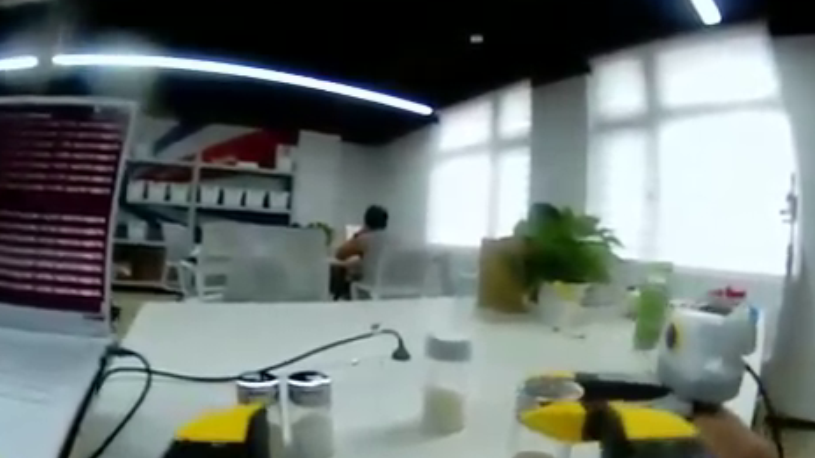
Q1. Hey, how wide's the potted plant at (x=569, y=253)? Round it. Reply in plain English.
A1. About 31 cm across.

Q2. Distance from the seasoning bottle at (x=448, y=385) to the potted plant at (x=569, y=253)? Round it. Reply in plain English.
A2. They're about 80 cm apart.

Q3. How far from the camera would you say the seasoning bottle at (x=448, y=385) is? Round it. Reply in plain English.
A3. Roughly 42 cm.

